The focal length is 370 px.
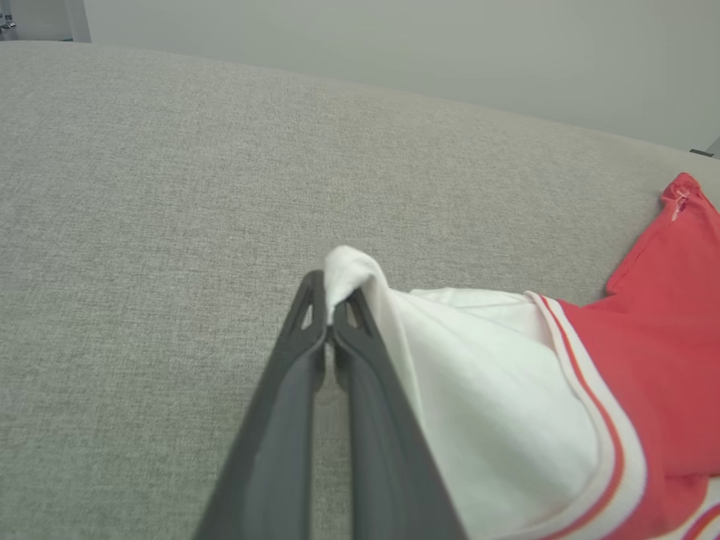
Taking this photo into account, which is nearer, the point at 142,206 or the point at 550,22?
the point at 142,206

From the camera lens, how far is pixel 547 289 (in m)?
0.227

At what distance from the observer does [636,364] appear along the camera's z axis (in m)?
0.195

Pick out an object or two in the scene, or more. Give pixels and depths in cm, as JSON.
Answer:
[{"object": "plain wall", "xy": [436, 52], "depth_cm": 58.5}]

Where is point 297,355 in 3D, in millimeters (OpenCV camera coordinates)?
(-13, 17, 74)

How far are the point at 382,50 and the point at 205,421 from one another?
607 mm

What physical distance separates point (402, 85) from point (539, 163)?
1.207ft

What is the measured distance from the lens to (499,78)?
0.629m

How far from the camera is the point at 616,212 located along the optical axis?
0.310 m

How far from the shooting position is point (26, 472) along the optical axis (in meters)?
0.109

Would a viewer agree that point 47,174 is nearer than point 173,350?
No

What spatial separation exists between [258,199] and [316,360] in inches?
6.16

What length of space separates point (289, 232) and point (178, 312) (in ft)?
0.241

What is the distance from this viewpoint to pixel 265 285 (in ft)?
0.579

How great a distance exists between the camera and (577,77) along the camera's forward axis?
0.643 meters

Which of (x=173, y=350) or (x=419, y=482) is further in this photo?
(x=173, y=350)

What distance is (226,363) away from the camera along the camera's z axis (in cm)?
14.9

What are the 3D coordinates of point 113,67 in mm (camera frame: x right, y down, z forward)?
(-214, -177, 284)
